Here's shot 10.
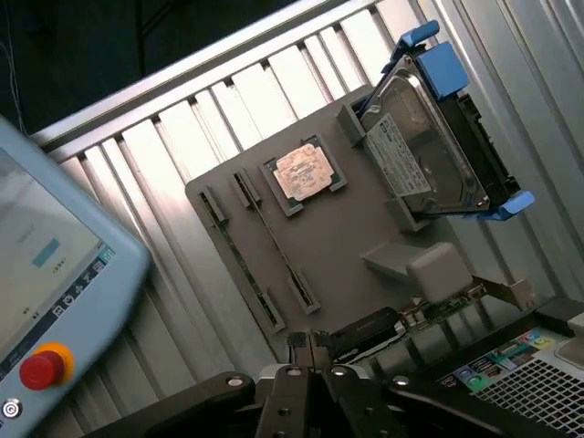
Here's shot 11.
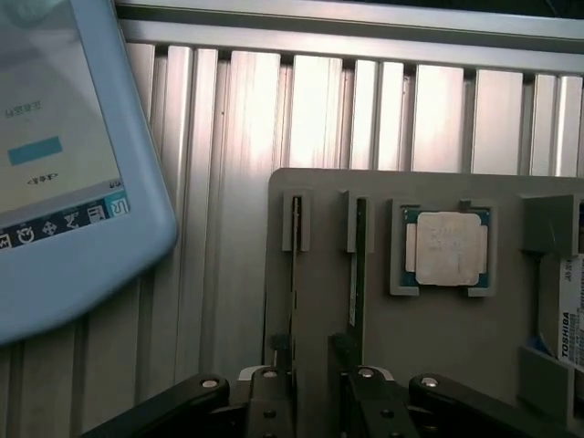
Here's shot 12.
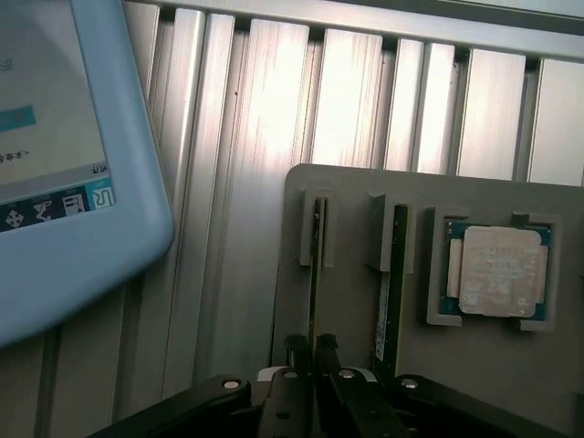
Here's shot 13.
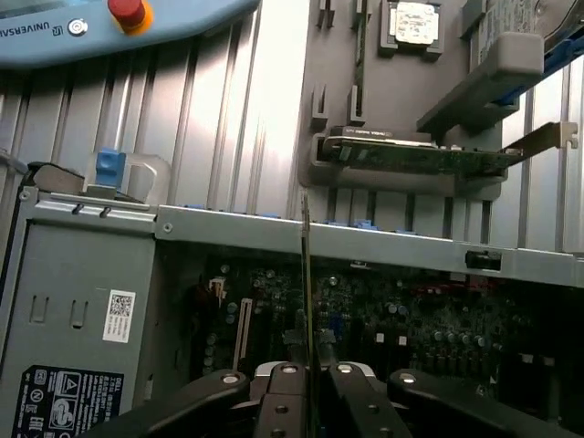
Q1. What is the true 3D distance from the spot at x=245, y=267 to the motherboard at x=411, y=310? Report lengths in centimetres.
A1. 15.9 cm

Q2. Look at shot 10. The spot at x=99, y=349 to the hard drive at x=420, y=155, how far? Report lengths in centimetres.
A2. 29.9 cm

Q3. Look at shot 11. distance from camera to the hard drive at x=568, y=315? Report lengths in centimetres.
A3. 19.5 cm

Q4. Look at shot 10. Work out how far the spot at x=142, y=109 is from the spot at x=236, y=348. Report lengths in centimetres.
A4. 24.7 cm

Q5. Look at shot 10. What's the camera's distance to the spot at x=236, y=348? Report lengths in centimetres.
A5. 34.5 cm

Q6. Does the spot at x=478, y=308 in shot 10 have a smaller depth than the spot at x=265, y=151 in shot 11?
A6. No

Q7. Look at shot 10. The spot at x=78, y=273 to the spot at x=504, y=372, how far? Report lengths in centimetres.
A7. 37.4 cm

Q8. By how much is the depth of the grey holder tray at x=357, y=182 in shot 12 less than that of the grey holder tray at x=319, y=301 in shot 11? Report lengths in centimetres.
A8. 3.6 cm

